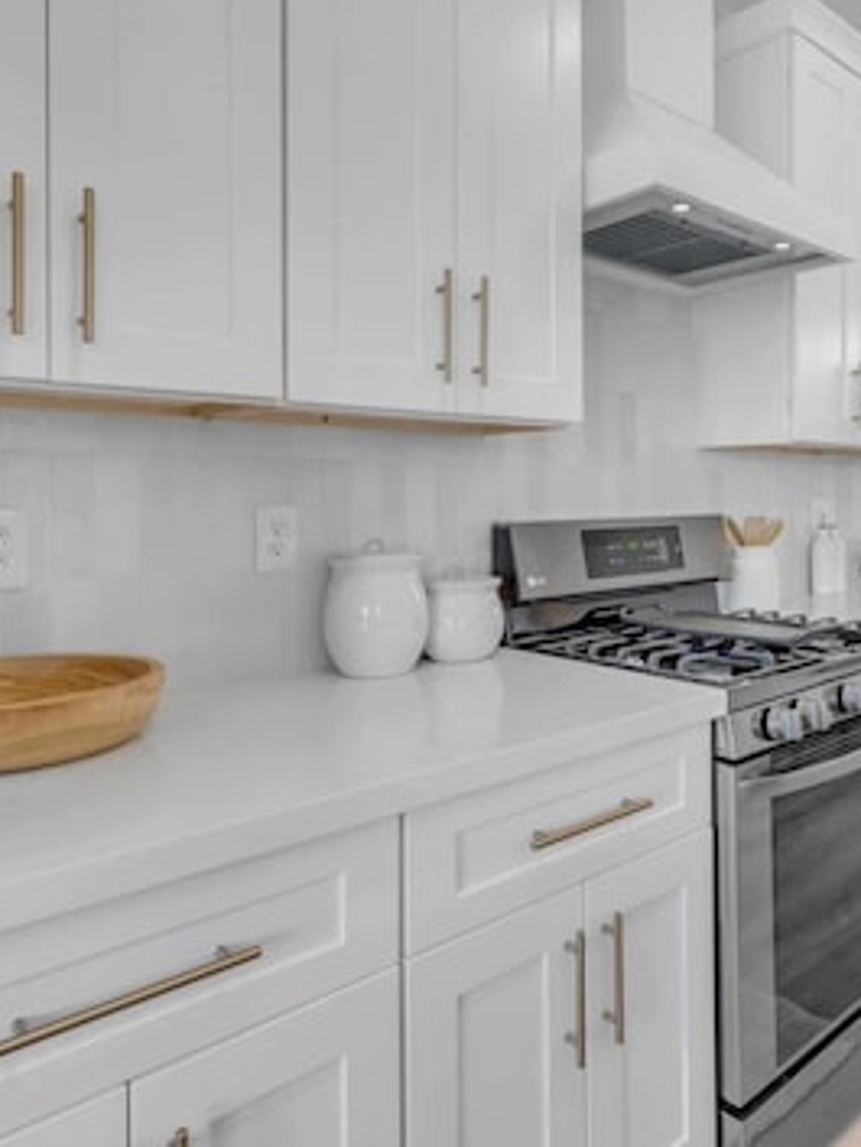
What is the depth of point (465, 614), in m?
1.691
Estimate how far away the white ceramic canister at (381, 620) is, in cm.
156.2
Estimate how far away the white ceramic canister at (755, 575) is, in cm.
238.1
